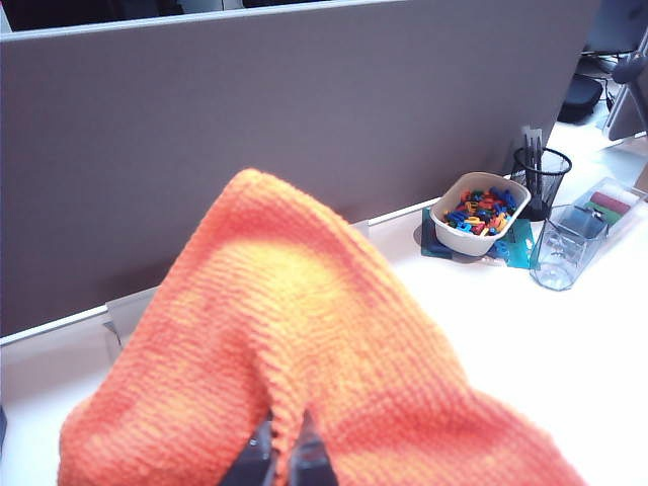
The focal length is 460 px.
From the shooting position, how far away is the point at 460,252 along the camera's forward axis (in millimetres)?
711

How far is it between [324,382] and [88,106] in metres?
0.42

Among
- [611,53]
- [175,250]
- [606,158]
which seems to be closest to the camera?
[175,250]

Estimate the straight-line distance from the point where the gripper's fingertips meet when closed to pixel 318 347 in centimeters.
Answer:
2.2

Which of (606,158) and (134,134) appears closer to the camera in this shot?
(134,134)

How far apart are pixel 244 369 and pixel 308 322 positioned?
0.060ft

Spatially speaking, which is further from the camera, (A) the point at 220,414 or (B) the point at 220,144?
(B) the point at 220,144

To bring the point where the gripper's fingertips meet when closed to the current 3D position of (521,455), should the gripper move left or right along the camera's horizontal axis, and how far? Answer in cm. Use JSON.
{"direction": "right", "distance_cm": 5.2}

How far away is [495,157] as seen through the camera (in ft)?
2.60

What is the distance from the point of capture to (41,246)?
49.2 cm

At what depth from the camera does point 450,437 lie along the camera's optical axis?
0.352 feet

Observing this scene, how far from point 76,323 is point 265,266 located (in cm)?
56.4

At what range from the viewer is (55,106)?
1.362 feet

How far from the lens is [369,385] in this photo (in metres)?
0.11

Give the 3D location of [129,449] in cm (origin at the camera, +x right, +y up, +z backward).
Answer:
(-4.5, -4.5, -10.2)

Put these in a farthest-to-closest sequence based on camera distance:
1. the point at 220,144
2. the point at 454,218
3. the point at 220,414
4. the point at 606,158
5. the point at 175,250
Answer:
the point at 606,158, the point at 454,218, the point at 175,250, the point at 220,144, the point at 220,414

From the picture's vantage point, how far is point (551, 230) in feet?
2.01

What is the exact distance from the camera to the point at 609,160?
3.113 feet

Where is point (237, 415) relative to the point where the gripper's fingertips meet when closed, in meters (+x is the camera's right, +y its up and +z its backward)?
(-0.013, -0.002, -0.011)

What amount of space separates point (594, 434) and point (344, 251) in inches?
19.66

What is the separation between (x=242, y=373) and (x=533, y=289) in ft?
2.06

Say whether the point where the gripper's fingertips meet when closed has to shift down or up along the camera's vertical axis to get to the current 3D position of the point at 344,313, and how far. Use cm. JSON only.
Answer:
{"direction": "up", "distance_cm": 2.0}

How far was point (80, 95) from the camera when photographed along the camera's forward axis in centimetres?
41.9

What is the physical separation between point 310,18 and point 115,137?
0.23 m

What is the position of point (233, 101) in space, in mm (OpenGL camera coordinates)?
(-107, 154, -496)

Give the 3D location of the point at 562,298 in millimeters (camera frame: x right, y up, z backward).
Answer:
(320, -75, -643)

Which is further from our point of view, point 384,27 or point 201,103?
point 384,27
